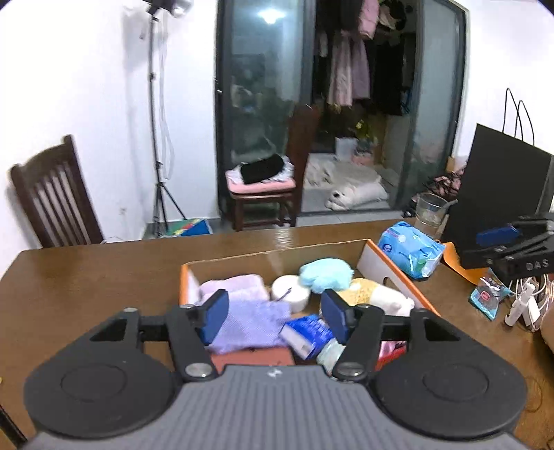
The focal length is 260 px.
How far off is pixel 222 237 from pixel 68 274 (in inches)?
14.41

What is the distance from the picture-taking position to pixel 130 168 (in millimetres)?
1483

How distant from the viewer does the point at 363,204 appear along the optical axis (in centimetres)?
238.7

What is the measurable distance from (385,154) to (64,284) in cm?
371.9

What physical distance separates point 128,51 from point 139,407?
184.2 cm

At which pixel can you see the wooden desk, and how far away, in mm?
(87, 277), 419 mm

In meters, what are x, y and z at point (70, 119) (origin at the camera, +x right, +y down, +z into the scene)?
(-0.824, -0.451, 0.717)

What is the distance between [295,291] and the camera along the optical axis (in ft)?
1.278

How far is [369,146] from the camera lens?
3450 mm

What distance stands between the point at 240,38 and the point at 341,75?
1564 millimetres

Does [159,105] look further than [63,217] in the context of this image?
Yes

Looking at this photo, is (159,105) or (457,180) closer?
(159,105)

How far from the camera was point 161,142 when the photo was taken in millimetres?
1509

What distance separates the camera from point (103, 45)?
0.842 meters

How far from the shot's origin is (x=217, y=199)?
1871 millimetres

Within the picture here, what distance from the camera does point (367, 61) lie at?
2.463 meters

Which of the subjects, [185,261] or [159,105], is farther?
[159,105]

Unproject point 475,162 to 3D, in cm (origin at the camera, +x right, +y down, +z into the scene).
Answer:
(48.8, -16.9, 47.9)
